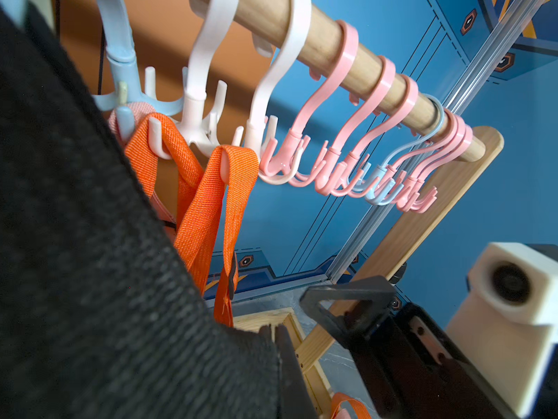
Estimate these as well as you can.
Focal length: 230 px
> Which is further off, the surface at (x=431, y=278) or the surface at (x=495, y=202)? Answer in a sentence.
Checking the surface at (x=431, y=278) against the surface at (x=495, y=202), the farther from the camera turns out to be the surface at (x=431, y=278).
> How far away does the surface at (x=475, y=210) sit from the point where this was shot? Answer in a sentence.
In this image, the depth of the surface at (x=475, y=210) is roughly 64.6 cm.
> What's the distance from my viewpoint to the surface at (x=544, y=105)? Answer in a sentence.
The distance from the camera to the surface at (x=544, y=105) comes out to 55.3 cm.
